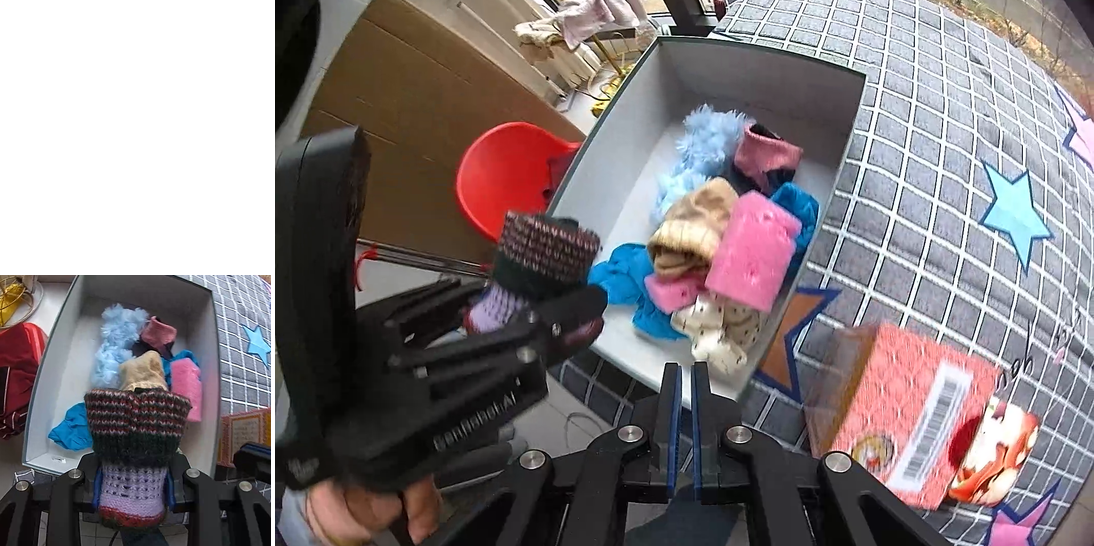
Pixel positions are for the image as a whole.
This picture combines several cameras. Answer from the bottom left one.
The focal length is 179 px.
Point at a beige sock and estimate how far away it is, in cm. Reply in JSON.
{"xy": [141, 370], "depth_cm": 19.5}
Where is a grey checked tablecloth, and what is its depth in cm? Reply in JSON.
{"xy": [240, 292], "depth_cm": 39.4}
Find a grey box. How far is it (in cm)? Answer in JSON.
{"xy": [214, 359], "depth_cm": 21.3}
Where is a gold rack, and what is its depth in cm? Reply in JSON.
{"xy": [4, 292], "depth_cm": 64.5}
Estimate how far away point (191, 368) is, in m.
0.20
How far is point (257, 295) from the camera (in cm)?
41.2
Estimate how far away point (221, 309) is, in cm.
35.3
